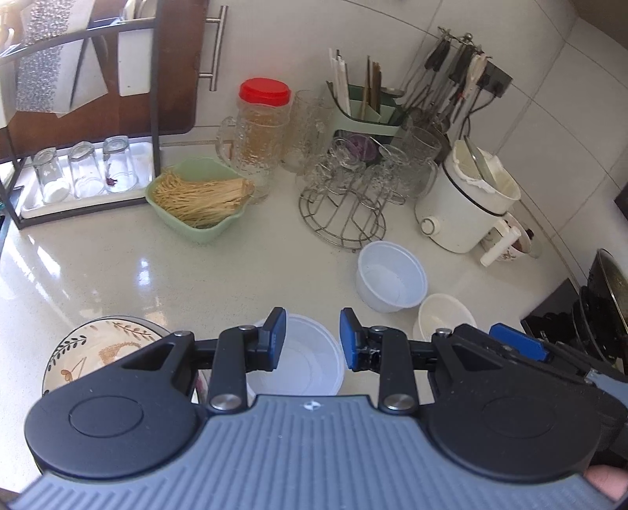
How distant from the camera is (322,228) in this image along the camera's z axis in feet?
1.613

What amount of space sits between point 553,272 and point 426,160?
60.6cm

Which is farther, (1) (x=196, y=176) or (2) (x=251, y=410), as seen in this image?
(1) (x=196, y=176)

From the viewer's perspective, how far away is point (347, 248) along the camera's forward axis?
49.0 centimetres

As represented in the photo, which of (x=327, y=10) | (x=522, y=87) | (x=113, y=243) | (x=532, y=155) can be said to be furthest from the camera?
(x=532, y=155)

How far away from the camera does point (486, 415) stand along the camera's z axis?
0.049 meters

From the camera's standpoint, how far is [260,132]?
1.465 ft

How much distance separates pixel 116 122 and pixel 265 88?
10.16 inches

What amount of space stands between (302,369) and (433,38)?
2.347ft

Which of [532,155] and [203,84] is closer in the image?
[203,84]

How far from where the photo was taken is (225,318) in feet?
1.160

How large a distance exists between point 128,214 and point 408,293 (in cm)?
46.7

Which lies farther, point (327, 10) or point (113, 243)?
point (327, 10)

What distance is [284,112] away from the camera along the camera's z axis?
468 millimetres

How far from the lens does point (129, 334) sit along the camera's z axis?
262 millimetres

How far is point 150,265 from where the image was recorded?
0.363 metres

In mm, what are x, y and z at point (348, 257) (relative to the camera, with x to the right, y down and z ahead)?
(57, 18, 480)

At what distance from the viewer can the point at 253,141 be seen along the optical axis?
447mm

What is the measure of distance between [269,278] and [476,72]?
1.915 ft

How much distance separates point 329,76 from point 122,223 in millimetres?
472

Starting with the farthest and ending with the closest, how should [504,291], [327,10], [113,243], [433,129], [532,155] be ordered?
[532,155] → [433,129] → [504,291] → [327,10] → [113,243]

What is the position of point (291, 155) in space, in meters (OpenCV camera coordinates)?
(-0.043, -0.178, 0.556)

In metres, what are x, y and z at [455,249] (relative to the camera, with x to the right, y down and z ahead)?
(0.294, 0.006, 0.562)
